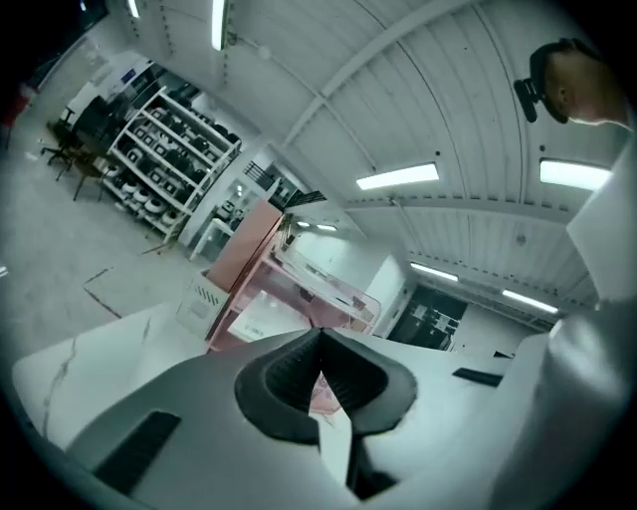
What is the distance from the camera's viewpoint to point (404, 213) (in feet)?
8.07

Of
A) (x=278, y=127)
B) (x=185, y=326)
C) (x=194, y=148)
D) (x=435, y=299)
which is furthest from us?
(x=435, y=299)

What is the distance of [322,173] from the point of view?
315.0 centimetres

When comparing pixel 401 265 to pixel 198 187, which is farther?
pixel 401 265

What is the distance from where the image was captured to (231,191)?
4.14 metres

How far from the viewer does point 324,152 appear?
250.2 cm

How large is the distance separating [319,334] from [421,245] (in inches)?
154.78

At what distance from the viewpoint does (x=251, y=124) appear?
92.93 inches

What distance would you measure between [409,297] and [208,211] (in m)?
5.72

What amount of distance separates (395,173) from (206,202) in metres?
3.02

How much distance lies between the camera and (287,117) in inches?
81.74

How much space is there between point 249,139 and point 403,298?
18.743 ft

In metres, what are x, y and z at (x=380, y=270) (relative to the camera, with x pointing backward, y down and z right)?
(-3.483, 0.389, 1.489)

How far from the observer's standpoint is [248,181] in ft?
12.83

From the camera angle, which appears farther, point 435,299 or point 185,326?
point 435,299

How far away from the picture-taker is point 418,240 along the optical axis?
121.50 inches

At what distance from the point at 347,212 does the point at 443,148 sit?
265.5 centimetres

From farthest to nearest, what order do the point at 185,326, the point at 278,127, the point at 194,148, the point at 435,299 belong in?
the point at 435,299 → the point at 278,127 → the point at 194,148 → the point at 185,326

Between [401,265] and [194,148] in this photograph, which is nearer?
[194,148]

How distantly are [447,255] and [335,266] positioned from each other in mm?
2905

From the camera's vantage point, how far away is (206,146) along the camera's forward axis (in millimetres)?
1836

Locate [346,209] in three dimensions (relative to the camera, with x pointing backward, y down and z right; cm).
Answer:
(-352.9, -108.8, 66.8)

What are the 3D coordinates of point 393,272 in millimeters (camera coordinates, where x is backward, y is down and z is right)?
(-3740, 479, 1974)
